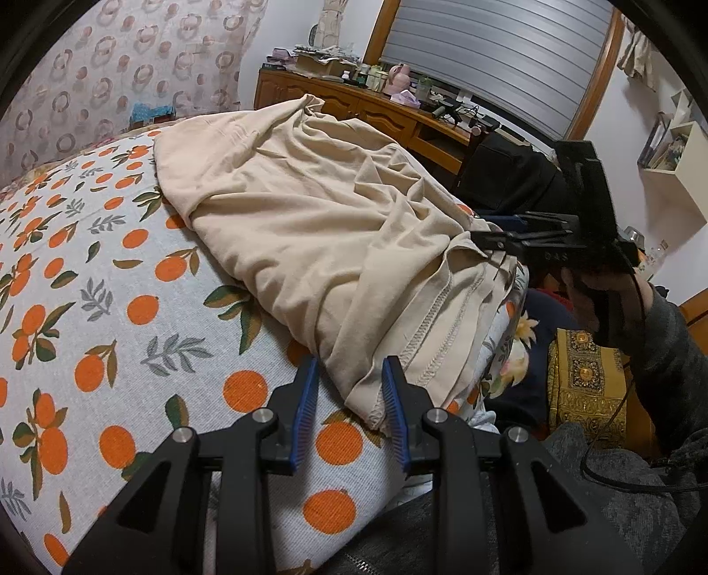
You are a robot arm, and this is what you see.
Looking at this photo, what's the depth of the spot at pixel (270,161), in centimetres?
21.9 cm
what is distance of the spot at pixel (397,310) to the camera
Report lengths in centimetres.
13.2 cm
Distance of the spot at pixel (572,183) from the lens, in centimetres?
15.3 cm
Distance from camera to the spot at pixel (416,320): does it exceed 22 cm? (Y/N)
N
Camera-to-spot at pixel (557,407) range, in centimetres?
38.2 cm
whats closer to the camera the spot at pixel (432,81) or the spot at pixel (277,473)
the spot at pixel (277,473)
